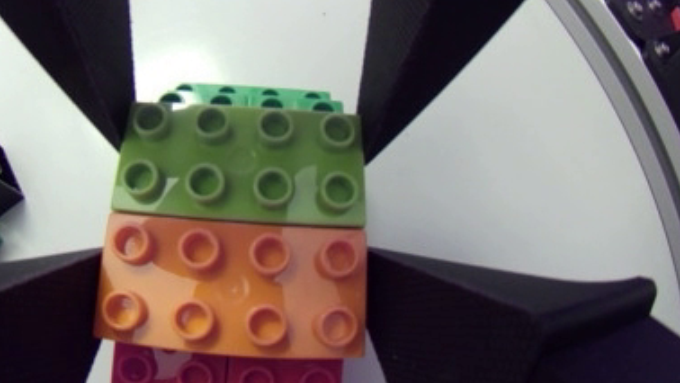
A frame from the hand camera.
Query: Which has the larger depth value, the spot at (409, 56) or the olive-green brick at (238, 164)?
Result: The olive-green brick at (238, 164) is farther.
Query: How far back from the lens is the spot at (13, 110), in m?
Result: Around 0.146 meters.
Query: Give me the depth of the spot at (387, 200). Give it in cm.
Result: Around 16.8 centimeters.
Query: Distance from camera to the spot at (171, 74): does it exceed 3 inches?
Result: yes
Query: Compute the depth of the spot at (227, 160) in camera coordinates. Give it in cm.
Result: About 9.6 centimeters.
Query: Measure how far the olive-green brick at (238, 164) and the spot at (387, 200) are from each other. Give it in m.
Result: I get 0.084 meters.
